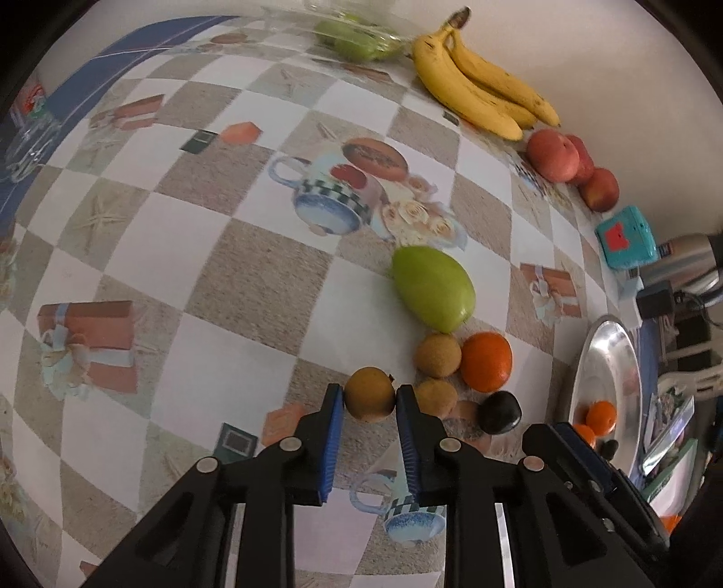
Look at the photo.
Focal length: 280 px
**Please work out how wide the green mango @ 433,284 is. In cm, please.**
3.6 centimetres

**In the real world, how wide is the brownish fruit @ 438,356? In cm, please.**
2.5 centimetres

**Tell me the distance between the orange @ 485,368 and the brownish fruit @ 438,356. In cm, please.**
3.0 centimetres

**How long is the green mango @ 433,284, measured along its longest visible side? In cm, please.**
5.3 centimetres

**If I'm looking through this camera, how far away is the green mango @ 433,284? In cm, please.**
13.6 centimetres

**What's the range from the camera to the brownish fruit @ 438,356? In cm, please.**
14.1 centimetres

